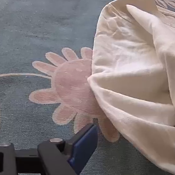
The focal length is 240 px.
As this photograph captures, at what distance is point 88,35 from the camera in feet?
1.100

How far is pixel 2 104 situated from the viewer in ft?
0.765

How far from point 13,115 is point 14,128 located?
15 mm

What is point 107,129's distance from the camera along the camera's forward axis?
0.229m

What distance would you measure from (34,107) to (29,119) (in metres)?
0.014

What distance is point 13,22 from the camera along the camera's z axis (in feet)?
1.073

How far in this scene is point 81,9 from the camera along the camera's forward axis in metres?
0.381

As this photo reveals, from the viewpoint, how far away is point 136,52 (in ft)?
1.016

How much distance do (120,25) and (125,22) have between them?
0.016 m

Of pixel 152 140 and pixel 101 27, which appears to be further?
pixel 101 27

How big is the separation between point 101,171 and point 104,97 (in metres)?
0.066

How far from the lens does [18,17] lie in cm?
33.5

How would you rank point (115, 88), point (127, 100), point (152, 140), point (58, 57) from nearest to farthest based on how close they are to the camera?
point (152, 140) < point (127, 100) < point (115, 88) < point (58, 57)

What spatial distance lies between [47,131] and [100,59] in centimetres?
11.8

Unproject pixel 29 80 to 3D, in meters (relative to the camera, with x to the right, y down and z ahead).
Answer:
(-0.065, -0.007, 0.257)

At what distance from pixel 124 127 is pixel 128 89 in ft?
0.172

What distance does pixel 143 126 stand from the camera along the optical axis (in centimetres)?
17.8

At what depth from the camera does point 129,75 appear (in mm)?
225

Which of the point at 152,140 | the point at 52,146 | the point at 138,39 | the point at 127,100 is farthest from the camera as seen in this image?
the point at 138,39

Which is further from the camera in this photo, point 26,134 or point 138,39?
point 138,39

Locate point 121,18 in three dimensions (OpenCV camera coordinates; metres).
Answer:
(0.051, -0.109, 0.363)

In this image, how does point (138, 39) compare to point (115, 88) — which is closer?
point (115, 88)

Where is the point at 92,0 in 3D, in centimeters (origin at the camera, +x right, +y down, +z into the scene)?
(0.5, -15.5, 40.7)
